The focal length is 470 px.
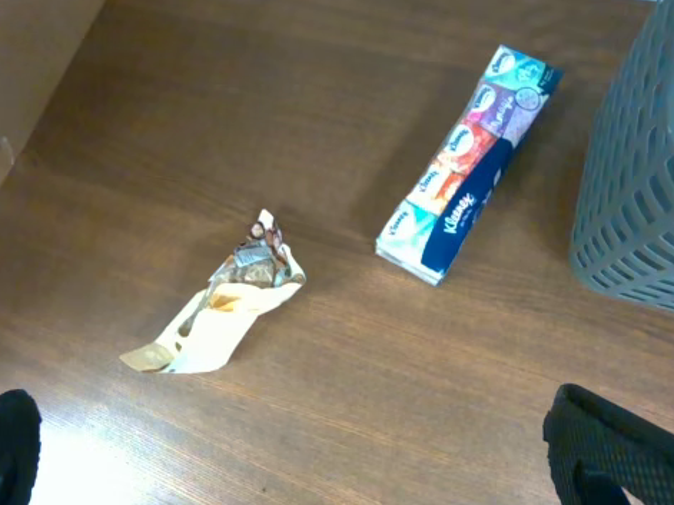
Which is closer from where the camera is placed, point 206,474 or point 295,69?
point 206,474

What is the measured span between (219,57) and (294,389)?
17.48 inches

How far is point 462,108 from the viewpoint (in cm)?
56.3

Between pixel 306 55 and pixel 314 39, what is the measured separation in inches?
1.03

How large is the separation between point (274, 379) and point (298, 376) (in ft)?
0.085

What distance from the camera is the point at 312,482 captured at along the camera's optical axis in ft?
1.474

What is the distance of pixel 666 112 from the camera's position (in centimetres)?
23.3

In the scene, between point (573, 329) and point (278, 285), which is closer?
point (278, 285)

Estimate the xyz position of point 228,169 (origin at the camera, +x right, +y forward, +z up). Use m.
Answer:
(-0.134, 0.564, 0.102)

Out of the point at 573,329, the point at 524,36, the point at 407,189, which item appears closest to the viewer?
the point at 573,329

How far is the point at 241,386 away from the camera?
1.583ft

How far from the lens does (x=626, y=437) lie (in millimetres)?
77

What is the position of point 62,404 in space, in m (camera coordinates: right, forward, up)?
(-0.053, 0.086, -0.029)

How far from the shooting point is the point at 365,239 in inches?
20.54

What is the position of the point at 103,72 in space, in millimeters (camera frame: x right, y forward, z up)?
(-327, 631, 253)

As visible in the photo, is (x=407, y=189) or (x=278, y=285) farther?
(x=407, y=189)

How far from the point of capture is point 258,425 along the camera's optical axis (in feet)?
1.540

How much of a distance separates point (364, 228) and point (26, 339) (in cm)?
41.0

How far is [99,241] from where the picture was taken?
549 mm

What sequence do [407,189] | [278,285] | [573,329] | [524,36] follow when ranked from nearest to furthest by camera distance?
[278,285]
[573,329]
[407,189]
[524,36]

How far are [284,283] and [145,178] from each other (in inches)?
10.32

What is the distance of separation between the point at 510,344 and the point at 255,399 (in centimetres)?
26.5

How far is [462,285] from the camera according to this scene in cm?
49.6
